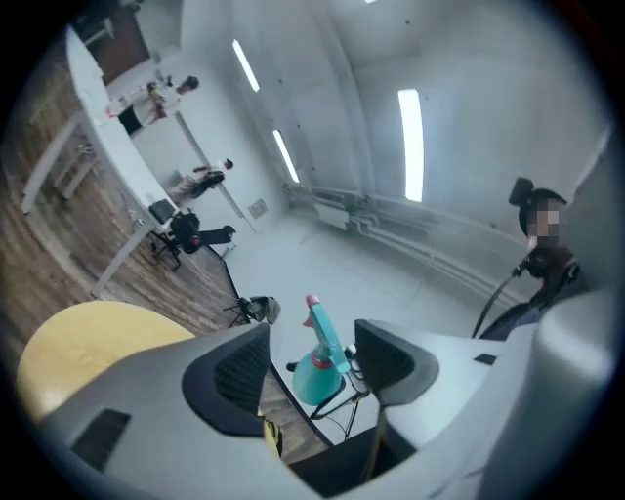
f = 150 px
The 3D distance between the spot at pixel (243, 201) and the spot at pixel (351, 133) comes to 391 cm.
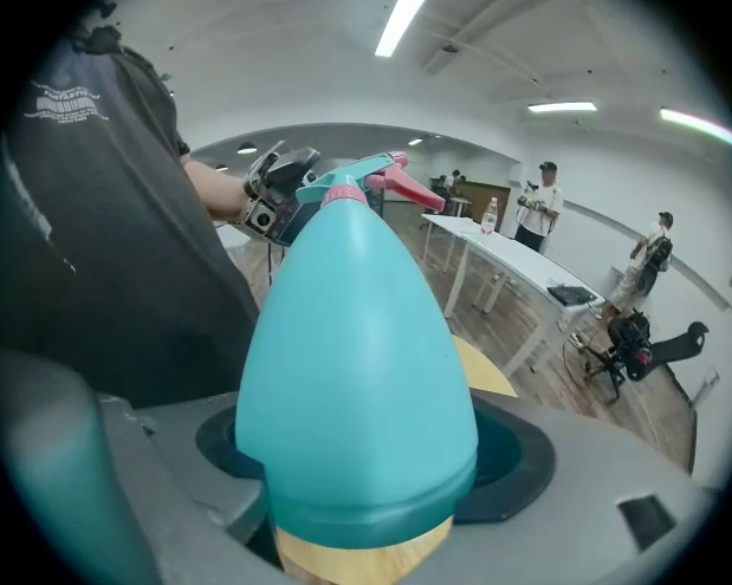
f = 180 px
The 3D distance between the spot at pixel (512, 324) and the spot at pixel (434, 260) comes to 169 cm.
